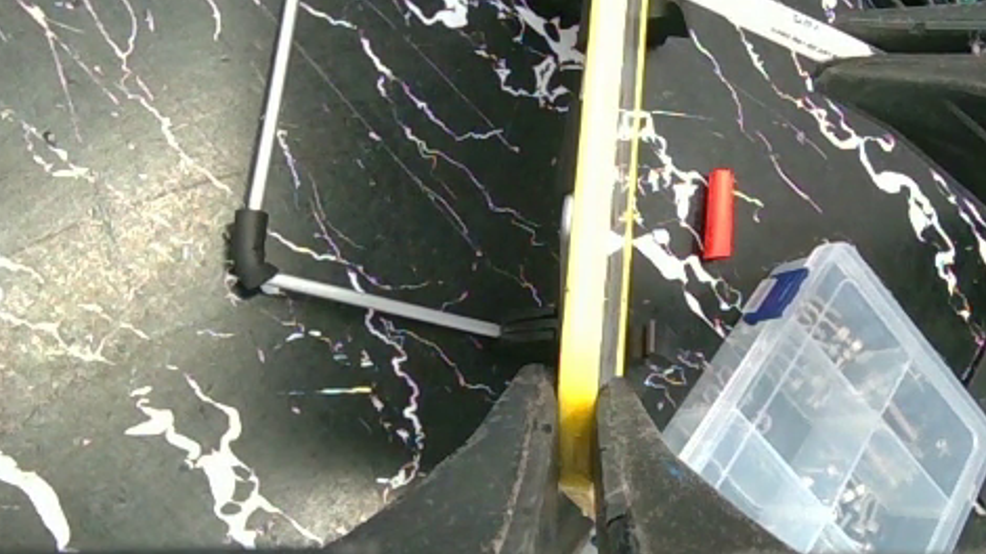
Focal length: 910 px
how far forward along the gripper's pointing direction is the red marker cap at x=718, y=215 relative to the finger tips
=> About 201 mm.
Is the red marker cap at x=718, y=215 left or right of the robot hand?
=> Right.
